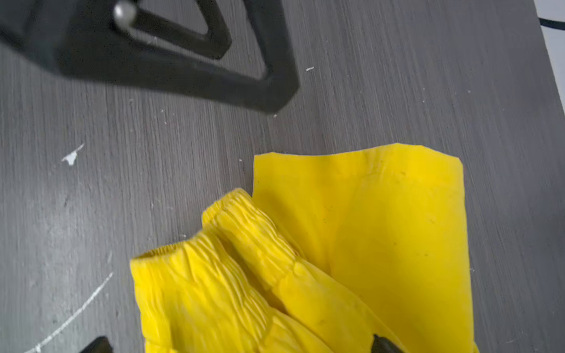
**camera to pixel <310, 177> distance pls**
247 millimeters

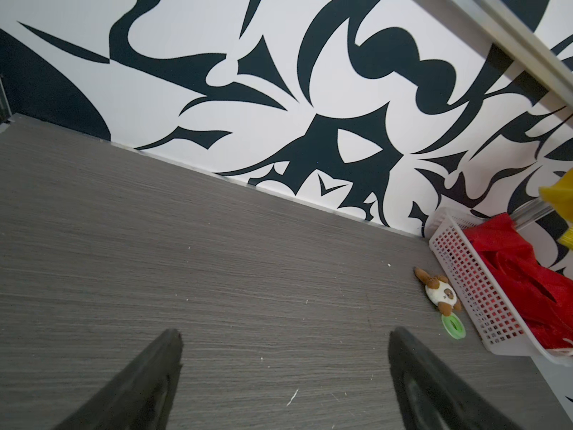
**camera to pixel <163, 164> distance pls**
431 millimeters

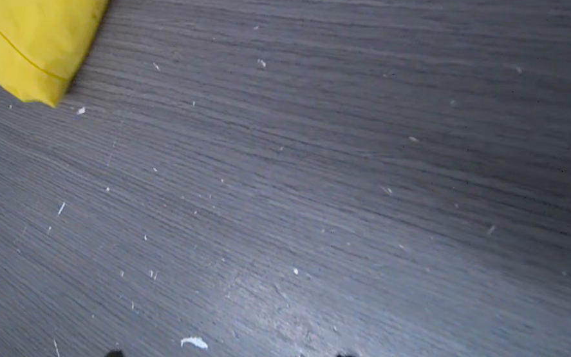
**camera to pixel <557, 316> distance pls**
149 millimeters

